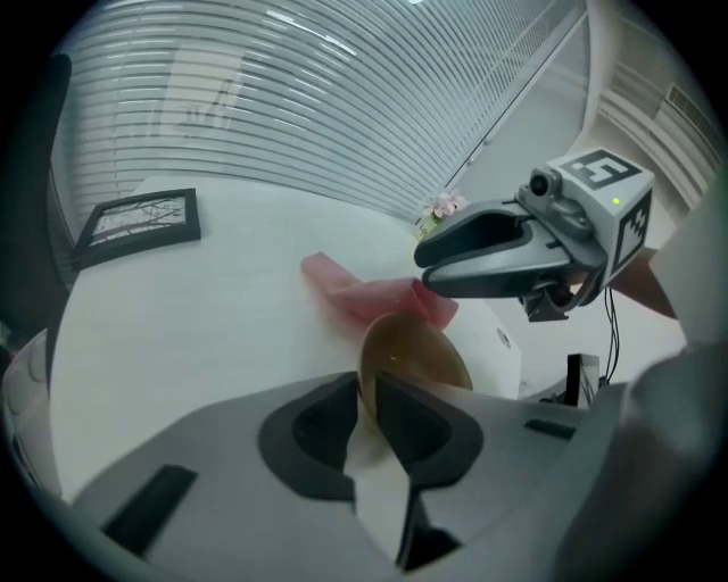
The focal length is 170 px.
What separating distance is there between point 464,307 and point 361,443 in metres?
0.357

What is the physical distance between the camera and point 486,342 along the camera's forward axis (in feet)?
1.041

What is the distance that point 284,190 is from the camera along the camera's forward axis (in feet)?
0.975

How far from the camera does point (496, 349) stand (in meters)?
0.326

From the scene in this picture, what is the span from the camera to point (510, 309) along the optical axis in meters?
0.445

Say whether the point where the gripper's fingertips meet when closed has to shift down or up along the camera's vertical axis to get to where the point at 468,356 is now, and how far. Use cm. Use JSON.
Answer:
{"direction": "down", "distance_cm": 5.8}

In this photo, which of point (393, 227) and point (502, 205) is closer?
point (502, 205)

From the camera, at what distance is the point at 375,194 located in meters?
0.472

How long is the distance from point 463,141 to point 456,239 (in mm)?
571

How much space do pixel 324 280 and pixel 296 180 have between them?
12.04 inches

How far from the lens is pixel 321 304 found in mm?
180

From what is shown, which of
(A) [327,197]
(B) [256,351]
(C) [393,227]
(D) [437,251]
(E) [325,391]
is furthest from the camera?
(C) [393,227]

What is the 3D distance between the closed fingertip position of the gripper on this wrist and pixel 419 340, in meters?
0.054

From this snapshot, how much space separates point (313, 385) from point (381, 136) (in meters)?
0.492

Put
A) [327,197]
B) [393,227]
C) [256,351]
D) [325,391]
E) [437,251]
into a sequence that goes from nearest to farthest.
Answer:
[325,391]
[256,351]
[437,251]
[327,197]
[393,227]

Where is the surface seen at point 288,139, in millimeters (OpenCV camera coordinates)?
(-152, -301, 259)

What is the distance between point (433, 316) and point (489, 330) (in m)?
0.328

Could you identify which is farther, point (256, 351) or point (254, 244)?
point (254, 244)

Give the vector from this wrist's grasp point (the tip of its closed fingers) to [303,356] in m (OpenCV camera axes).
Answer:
(-0.060, 0.003, 0.025)

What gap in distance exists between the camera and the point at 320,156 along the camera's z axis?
317 millimetres

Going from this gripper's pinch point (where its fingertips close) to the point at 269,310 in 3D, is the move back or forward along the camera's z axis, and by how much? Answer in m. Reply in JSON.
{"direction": "forward", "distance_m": 0.033}

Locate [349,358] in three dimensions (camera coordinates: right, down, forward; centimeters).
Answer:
(-1.4, 6.5, 15.6)

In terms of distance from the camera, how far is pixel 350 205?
0.428m

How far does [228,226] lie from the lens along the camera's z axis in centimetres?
17.4

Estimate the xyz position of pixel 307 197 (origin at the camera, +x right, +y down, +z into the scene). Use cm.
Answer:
(-12.2, -19.7, 32.9)

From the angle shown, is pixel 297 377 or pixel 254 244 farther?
pixel 254 244

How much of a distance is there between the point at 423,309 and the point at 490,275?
6.8 centimetres
